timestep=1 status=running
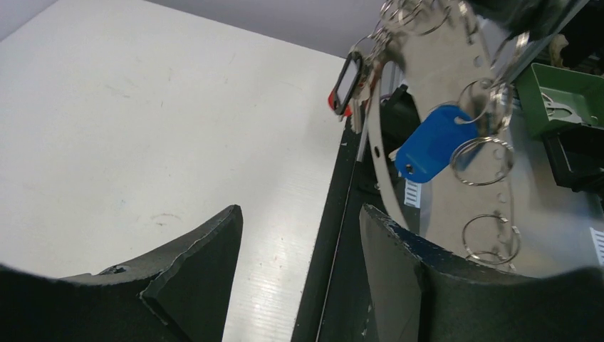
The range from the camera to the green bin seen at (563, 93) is 0.765 m.
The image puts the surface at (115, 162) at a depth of 0.503 m.
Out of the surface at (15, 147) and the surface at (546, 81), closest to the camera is the surface at (15, 147).
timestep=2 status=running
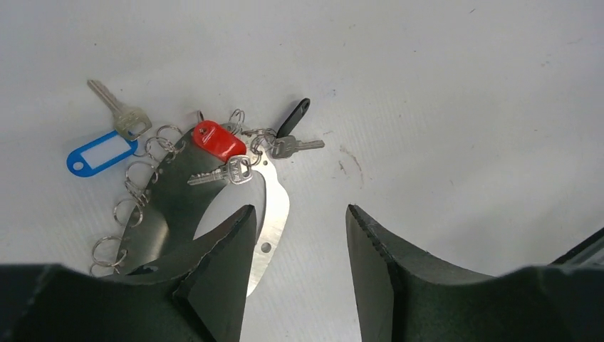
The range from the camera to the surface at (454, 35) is 0.340 m.
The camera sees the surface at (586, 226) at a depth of 0.428 m.
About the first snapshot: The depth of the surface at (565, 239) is 0.564 m.
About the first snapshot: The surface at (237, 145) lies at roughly 0.556 m from the camera.
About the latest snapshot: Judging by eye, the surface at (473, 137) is 0.355 m from the camera.
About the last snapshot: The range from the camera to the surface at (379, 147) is 0.315 m.
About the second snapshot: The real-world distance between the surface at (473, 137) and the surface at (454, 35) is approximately 0.117 m.
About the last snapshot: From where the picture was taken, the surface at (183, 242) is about 0.255 m away.
